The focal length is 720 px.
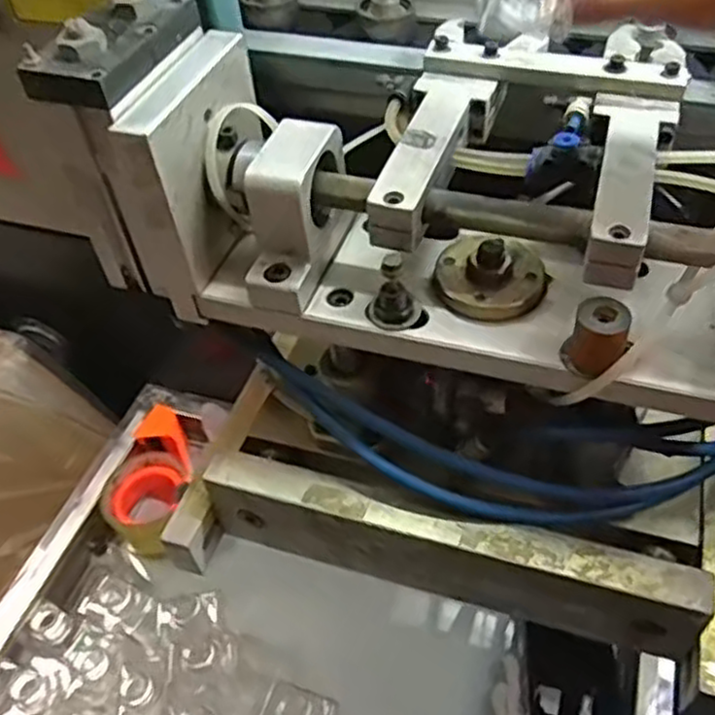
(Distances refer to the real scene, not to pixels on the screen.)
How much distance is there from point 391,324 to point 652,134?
170mm

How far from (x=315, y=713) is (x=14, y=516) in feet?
1.182

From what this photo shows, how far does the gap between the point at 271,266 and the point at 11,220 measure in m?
0.457

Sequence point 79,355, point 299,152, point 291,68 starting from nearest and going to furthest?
1. point 299,152
2. point 291,68
3. point 79,355

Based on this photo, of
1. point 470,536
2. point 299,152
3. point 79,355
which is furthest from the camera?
point 79,355

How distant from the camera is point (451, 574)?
42.8cm

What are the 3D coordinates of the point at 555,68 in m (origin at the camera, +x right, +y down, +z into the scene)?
(0.118, -0.172, 0.416)

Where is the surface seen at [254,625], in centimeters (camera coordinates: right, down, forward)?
(-9.7, 25.5, 71.2)

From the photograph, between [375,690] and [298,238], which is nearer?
[298,238]

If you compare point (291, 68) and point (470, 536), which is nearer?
point (470, 536)

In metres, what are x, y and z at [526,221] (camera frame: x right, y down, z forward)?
(0.082, -0.066, 0.344)

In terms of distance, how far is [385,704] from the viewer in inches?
26.39

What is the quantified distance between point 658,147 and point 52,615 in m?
0.592

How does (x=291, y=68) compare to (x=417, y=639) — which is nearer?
(x=291, y=68)

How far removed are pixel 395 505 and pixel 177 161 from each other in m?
0.221

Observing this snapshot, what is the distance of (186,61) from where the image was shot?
0.373 m

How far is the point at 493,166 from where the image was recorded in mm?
387

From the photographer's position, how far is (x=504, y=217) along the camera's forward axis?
1.135ft

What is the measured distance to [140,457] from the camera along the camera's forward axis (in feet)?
2.570

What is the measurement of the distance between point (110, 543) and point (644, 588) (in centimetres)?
53.9

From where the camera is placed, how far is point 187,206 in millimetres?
366

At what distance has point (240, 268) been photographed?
1.362 ft

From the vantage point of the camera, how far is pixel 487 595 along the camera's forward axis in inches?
17.00
